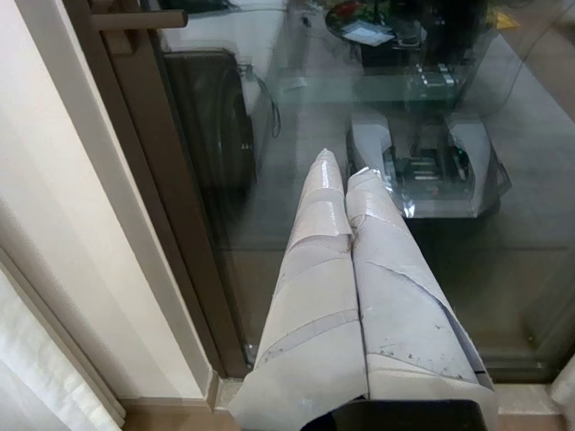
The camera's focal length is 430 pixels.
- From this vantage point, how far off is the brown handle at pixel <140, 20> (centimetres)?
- ~54.2 centimetres
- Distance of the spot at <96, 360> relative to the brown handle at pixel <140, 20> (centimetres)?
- ~82.6 centimetres
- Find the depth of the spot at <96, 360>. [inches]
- ~41.1 inches
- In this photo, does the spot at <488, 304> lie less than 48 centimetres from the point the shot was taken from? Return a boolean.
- false
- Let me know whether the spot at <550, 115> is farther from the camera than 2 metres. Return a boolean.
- false
